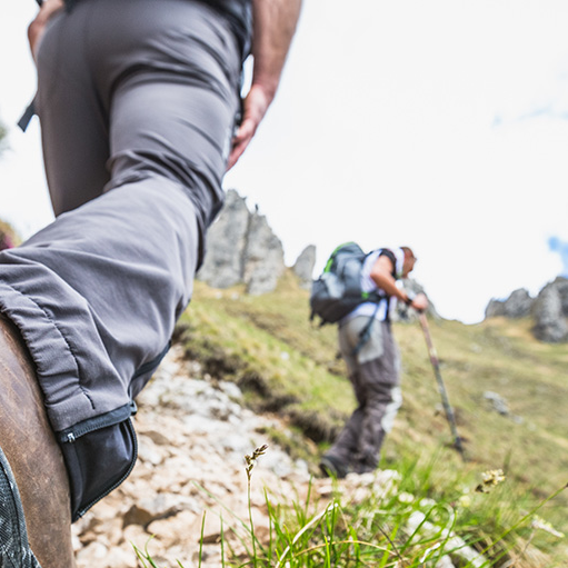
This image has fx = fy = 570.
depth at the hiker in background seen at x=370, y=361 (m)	3.7
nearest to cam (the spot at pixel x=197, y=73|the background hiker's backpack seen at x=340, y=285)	spot at pixel x=197, y=73
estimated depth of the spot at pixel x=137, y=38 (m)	1.4
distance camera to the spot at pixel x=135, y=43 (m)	1.4
